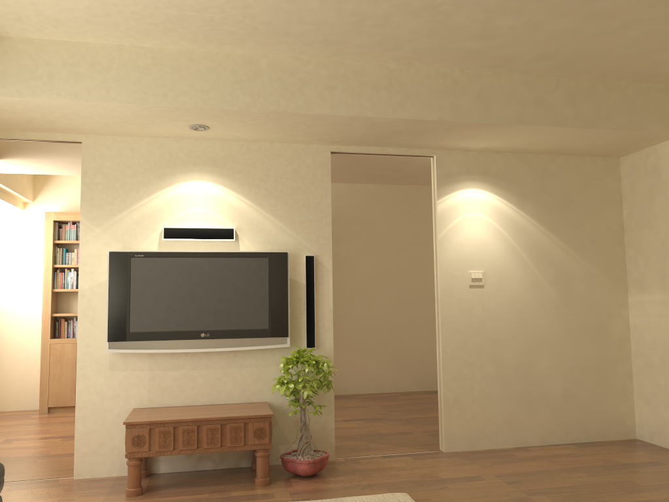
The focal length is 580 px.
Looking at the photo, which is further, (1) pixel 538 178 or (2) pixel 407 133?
(1) pixel 538 178

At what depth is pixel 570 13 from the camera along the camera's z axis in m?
3.52

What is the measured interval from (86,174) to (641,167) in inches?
187

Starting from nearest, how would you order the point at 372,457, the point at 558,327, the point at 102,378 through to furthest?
the point at 102,378 → the point at 372,457 → the point at 558,327

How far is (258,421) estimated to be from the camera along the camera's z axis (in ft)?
13.4

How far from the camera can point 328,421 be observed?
4698mm

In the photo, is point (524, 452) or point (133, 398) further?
point (524, 452)

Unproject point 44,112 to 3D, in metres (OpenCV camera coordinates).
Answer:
(-2.00, -0.95, 3.98)

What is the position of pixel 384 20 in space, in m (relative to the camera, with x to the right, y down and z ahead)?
(0.31, -1.42, 3.58)

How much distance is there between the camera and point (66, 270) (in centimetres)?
725

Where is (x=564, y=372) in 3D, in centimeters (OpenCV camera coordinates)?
(205, 109, 517)

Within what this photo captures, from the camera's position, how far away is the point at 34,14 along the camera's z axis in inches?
135

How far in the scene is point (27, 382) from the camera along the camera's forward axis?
283 inches

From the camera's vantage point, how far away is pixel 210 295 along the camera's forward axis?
448 centimetres

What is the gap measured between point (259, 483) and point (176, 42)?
3055 millimetres

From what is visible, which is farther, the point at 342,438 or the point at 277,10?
the point at 342,438

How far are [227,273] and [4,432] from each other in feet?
11.0

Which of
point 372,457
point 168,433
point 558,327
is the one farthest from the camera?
point 558,327

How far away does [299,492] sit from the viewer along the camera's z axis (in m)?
3.91

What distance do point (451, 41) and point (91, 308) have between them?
10.7 ft

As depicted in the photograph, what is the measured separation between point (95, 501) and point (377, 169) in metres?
3.78

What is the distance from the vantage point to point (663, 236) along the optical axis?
16.3 feet

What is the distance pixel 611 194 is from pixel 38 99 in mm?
4844
